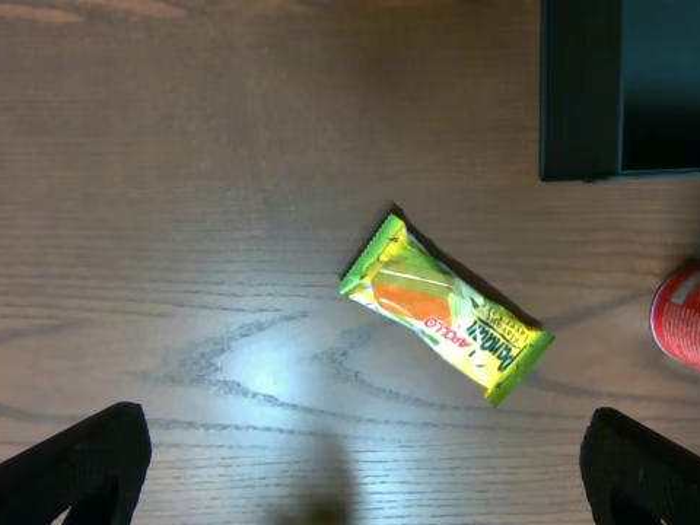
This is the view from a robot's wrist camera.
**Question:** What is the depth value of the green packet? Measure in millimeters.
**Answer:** The green packet appears at a camera distance of 281 millimetres.

